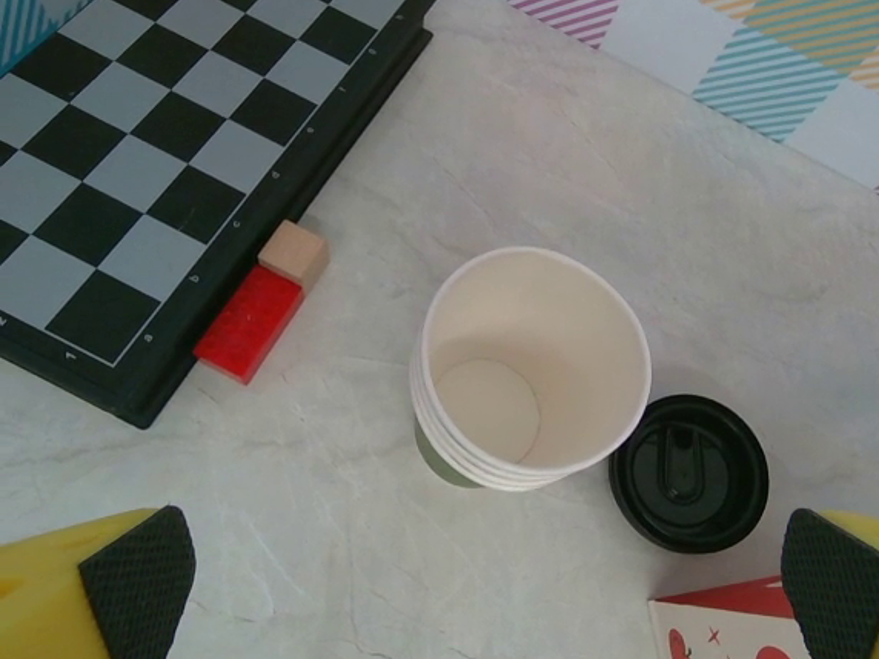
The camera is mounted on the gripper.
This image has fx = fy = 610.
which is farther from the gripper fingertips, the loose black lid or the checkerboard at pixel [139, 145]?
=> checkerboard
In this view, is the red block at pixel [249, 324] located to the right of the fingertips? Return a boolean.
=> False
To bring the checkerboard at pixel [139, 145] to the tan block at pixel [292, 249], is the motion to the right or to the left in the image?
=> right
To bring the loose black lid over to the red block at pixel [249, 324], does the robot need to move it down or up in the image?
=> up
